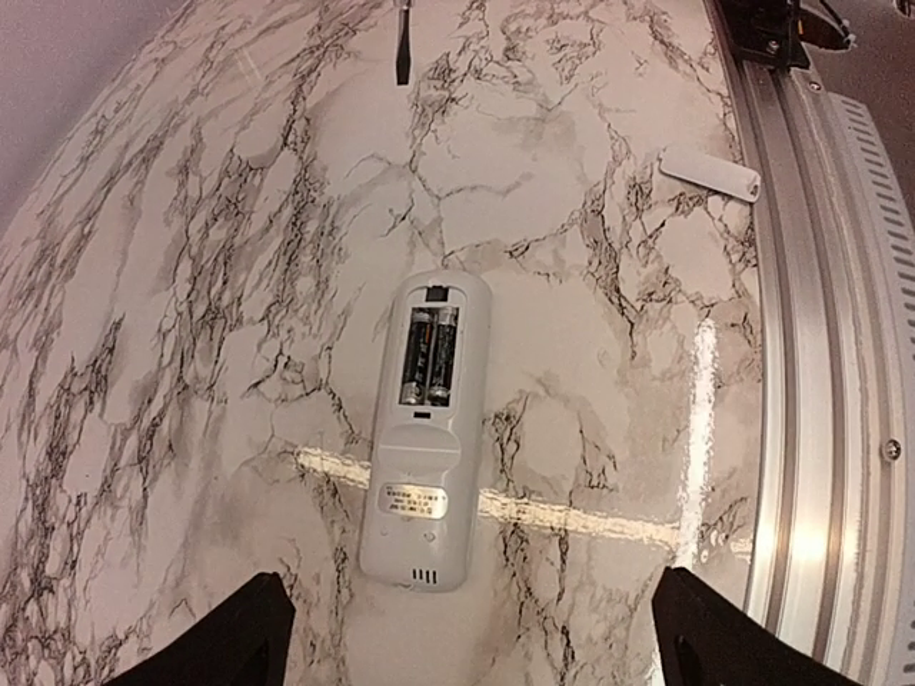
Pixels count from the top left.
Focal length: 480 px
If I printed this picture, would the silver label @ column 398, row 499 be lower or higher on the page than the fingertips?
Higher.
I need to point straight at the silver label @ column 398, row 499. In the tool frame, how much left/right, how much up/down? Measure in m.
0.028 metres left and 0.040 metres down.
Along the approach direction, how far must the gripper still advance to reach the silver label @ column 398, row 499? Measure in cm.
7.9 centimetres.
